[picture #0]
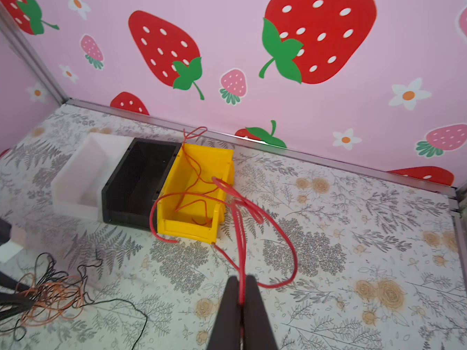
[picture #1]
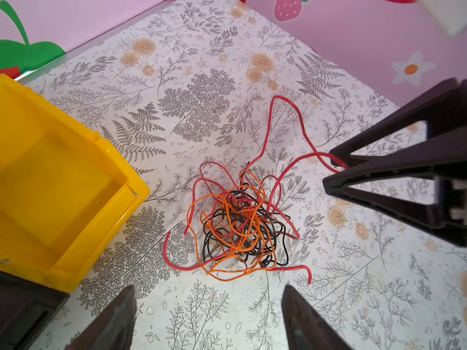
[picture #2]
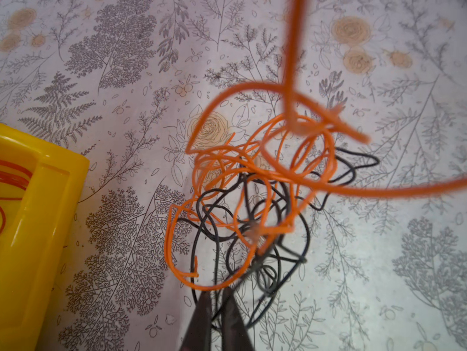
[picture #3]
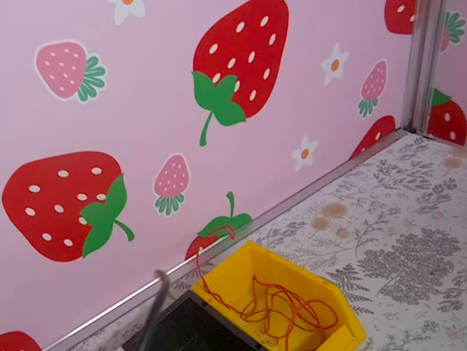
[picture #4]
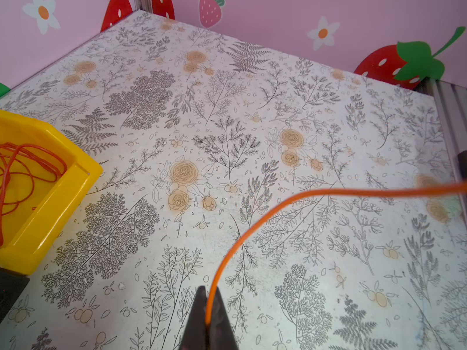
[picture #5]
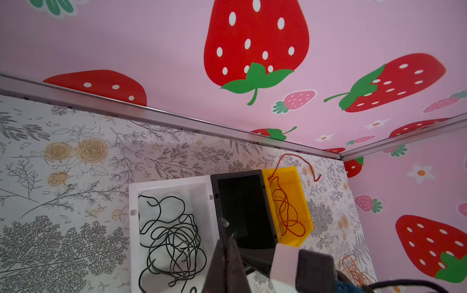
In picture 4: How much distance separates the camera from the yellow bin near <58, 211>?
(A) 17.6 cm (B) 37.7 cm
A

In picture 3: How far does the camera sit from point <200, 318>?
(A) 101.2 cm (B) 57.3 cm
B

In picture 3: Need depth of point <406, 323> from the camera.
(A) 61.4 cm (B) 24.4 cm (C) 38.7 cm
A

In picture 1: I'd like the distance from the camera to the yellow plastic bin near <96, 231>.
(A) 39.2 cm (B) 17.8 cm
B

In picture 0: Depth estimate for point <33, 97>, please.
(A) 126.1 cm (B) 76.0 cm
B

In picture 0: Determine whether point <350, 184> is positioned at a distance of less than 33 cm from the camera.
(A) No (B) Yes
A

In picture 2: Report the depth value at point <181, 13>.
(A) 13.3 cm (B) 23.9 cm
B

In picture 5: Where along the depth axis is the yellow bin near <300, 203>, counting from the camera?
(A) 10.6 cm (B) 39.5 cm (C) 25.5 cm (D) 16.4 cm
B

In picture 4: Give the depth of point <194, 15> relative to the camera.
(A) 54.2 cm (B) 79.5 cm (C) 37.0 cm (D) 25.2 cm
A

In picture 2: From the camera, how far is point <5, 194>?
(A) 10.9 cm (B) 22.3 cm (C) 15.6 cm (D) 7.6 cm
C

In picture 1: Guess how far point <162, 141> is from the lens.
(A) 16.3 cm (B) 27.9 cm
B

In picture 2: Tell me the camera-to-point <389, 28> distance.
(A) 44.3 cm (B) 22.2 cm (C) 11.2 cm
B

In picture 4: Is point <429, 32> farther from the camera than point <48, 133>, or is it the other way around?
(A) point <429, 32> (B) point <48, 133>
A

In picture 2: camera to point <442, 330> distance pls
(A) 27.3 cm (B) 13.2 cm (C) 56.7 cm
B

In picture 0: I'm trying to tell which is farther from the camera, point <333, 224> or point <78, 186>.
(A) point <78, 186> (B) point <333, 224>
A

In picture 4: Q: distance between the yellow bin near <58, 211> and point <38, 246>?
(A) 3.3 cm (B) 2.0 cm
A

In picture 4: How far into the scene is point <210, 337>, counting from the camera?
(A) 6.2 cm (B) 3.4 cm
A

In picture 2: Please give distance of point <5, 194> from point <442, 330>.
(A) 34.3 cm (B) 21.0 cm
A

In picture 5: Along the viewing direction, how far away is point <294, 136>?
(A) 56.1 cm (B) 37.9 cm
A

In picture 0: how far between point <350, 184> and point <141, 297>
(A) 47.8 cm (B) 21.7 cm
A

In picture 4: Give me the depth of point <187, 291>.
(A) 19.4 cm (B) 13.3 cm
A

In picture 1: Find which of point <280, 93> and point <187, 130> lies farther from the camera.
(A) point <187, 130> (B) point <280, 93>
B

